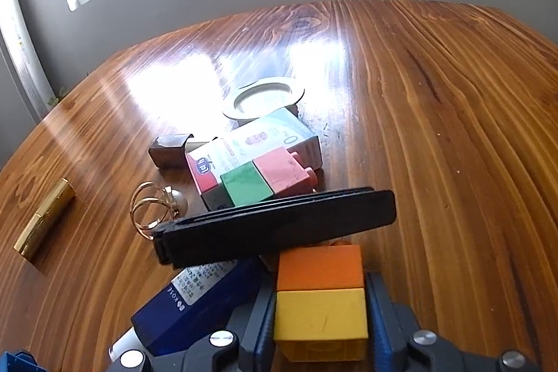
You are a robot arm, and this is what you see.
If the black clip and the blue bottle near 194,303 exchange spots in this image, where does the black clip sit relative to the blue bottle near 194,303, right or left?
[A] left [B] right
[A] left

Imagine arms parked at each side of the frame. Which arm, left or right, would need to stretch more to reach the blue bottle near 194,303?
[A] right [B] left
[A] right

